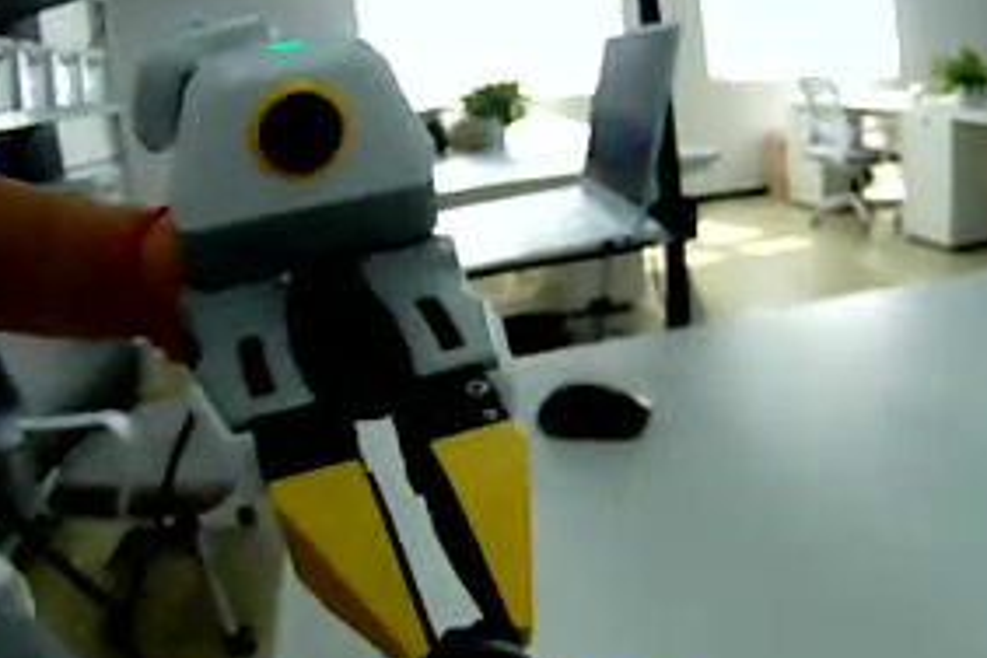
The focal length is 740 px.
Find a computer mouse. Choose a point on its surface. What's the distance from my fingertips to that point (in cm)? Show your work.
Where the fingertips would meet: pixel (484, 653), depth: about 12.5 cm
Computer mouse: pixel (586, 411), depth: about 63.0 cm
Forward = object depth - fingertip depth = 63.0 - 12.5 = 50.5 cm
Right of the fingertips: about 10.3 cm
Down from the fingertips: about 2.1 cm
Total distance = sqrt(forward^2 + right^2 + down^2) = sqrt(50.5^2 + 10.3^2 + 2.1^2) = 51.6 cm
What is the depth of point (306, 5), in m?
3.988
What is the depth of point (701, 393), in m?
0.678
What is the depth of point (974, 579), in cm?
36.5
